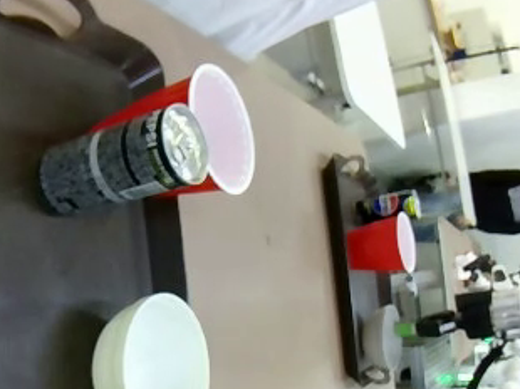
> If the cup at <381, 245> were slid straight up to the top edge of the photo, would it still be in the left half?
no
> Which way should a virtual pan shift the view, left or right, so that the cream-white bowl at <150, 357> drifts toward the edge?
right
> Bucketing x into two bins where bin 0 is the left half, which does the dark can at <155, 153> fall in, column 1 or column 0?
column 0
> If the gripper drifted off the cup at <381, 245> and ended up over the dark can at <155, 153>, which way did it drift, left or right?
left
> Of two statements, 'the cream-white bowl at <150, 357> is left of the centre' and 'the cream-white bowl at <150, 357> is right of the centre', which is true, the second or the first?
the first
